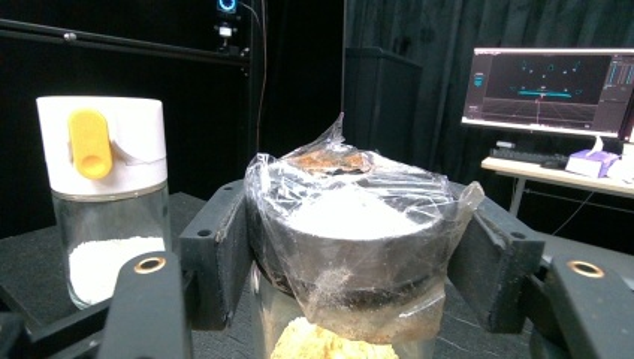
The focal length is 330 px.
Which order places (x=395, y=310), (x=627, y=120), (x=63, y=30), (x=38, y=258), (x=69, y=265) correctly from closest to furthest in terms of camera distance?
(x=395, y=310), (x=69, y=265), (x=38, y=258), (x=63, y=30), (x=627, y=120)

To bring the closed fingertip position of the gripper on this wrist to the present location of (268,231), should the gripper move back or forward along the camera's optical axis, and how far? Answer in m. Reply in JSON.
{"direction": "back", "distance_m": 0.046}

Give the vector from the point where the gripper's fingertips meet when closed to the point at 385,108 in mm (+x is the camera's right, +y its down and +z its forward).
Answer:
(316, -346, 1408)

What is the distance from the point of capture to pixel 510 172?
120.6 centimetres

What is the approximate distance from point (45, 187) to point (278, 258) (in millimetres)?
1147

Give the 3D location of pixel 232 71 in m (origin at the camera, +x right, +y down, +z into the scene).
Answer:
(-0.344, -0.453, 1.340)

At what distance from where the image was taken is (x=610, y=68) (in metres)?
1.28

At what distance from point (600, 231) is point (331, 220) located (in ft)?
6.16

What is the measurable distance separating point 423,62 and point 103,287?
2036 mm

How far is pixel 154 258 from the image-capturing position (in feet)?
0.22

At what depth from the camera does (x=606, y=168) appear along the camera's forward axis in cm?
110.1

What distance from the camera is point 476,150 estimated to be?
1819 millimetres

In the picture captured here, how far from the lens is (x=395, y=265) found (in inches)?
2.37

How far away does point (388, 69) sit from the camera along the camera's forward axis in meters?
1.46

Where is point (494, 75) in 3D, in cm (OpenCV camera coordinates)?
(82.2, -48.3, 148.3)

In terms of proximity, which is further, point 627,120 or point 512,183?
point 512,183

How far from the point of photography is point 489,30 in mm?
1695

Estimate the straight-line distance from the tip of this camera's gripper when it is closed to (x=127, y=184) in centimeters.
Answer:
12.6

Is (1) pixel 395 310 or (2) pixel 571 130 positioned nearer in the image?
(1) pixel 395 310

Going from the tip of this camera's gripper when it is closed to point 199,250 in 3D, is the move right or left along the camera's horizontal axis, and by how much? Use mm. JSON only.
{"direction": "left", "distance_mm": 34}

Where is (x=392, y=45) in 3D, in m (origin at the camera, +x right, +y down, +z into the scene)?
(0.473, -0.831, 1.993)

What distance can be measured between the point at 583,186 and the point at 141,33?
1.54m

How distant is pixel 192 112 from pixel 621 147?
1726 millimetres

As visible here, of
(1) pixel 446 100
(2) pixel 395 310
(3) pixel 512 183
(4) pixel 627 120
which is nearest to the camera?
(2) pixel 395 310

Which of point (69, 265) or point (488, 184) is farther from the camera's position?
point (488, 184)

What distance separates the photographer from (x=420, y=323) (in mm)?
66

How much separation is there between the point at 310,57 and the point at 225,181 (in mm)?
648
